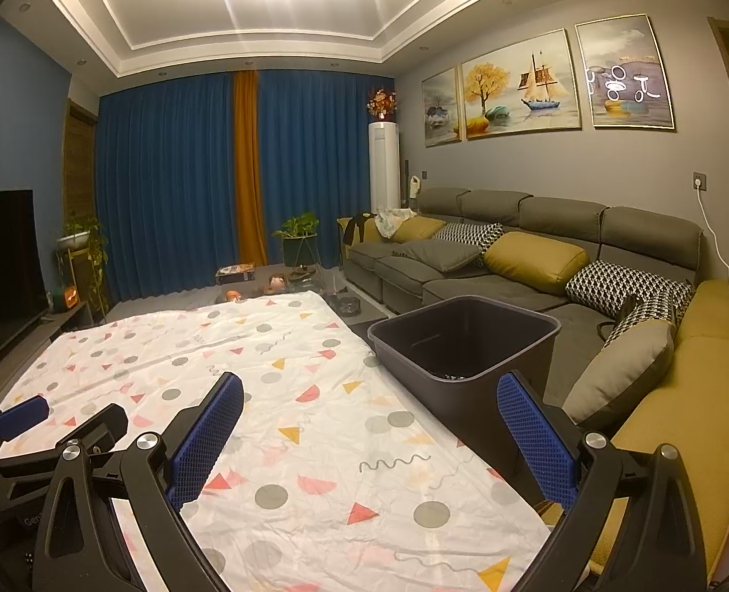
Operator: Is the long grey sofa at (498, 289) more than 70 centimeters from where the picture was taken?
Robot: yes
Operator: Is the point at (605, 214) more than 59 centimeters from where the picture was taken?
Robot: yes
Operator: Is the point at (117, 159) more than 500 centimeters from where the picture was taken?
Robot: no
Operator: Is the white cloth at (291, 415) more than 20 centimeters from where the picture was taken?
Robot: yes
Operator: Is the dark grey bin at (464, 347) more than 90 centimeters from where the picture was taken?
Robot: no
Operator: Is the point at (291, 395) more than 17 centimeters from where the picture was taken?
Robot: yes
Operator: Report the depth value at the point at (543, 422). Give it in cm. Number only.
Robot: 7.5
